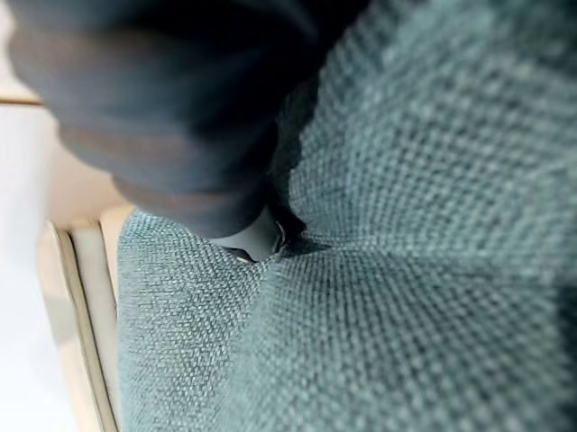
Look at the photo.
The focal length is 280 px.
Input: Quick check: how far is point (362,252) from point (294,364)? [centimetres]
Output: Approximately 3.6 centimetres.
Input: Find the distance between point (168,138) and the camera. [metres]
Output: Approximately 0.054 metres.
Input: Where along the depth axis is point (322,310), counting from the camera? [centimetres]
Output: Approximately 7.8 centimetres.
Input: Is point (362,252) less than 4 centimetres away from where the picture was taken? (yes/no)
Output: No.
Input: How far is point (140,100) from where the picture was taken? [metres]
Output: Approximately 0.047 metres.
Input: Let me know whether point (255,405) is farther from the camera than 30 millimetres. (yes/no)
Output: Yes.
